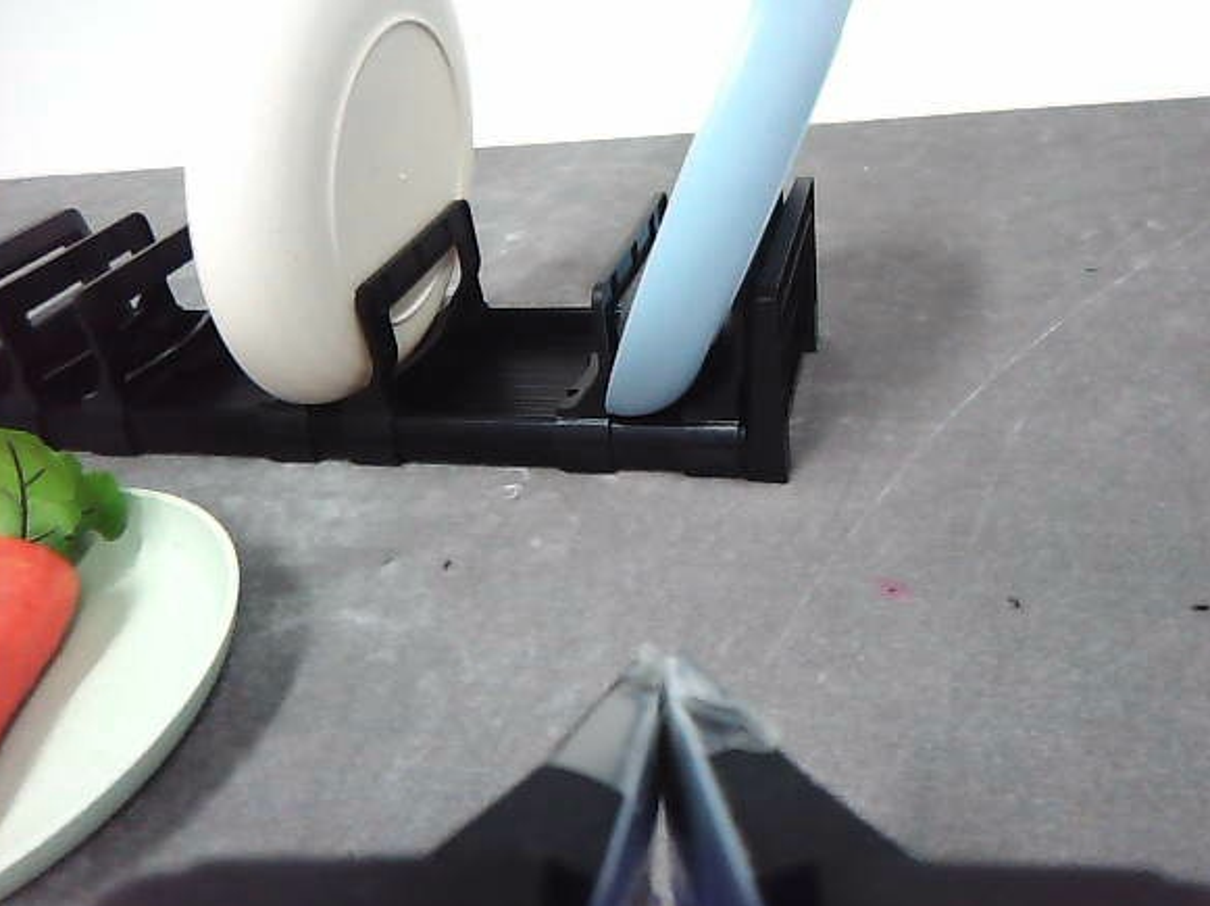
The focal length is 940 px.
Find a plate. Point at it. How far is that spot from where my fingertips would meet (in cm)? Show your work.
Where the fingertips would meet: pixel (663, 678), depth ≈ 13.4 cm
Plate: pixel (128, 667), depth ≈ 32.0 cm
Ahead = object depth - fingertip depth = 32.0 - 13.4 = 18.6 cm
Right of the fingertips ≈ -18.2 cm
Down from the fingertips ≈ 3.2 cm
Distance = sqrt(ahead^2 + right^2 + down^2) = sqrt(18.6^2 + (-18.2)^2 + 3.2^2) = 26.2 cm
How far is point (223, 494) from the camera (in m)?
0.406
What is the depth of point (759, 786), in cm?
9.2
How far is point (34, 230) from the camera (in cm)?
48.6
